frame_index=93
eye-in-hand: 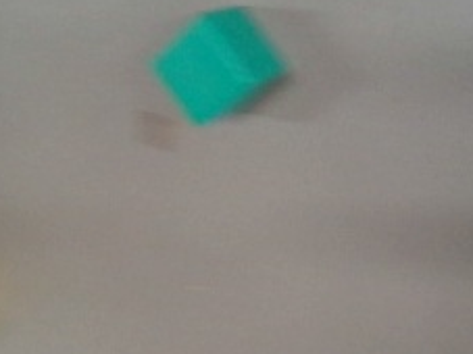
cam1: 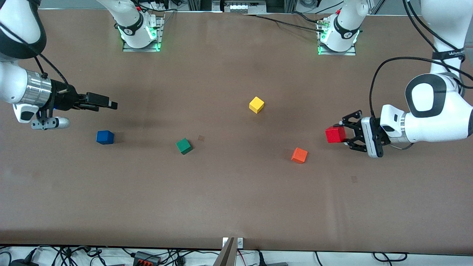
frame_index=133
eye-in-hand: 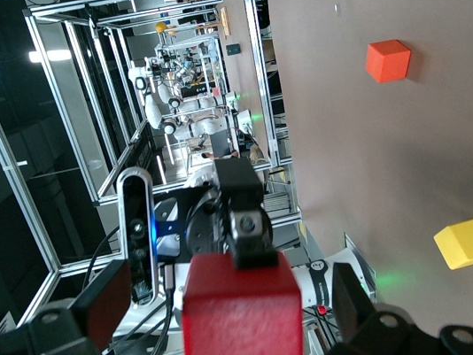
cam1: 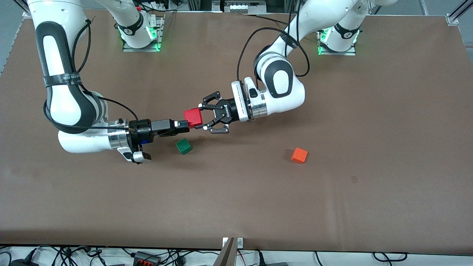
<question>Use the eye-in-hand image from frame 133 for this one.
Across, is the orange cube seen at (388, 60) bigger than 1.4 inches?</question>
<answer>Yes.</answer>
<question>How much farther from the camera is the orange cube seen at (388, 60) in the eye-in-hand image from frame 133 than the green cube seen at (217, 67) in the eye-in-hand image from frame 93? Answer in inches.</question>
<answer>3.0 inches.</answer>
